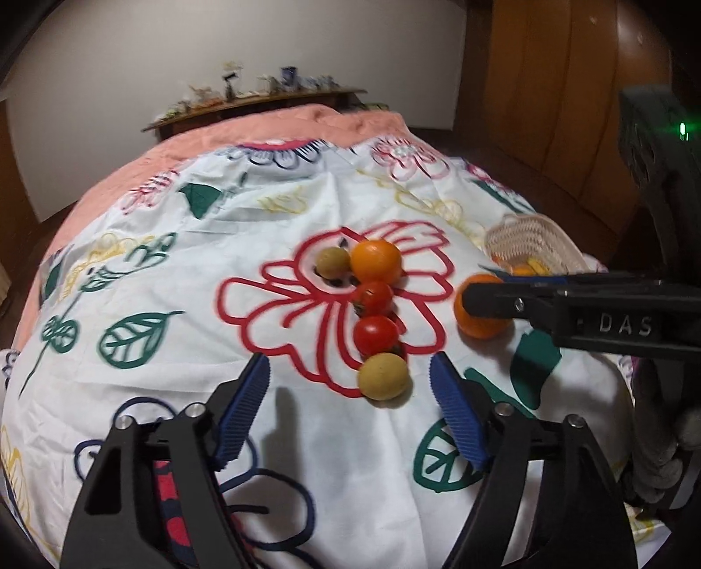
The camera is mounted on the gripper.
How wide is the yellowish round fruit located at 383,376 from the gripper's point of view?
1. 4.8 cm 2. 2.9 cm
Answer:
2
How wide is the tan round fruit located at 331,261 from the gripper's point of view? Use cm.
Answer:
2.8 cm
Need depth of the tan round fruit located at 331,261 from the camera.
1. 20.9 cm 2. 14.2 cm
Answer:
1
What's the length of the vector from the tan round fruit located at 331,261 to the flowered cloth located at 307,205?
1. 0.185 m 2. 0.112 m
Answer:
2
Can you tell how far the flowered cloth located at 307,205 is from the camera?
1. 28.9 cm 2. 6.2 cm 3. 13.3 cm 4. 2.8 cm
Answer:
1
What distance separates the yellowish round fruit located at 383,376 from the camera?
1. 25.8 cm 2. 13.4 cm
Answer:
2
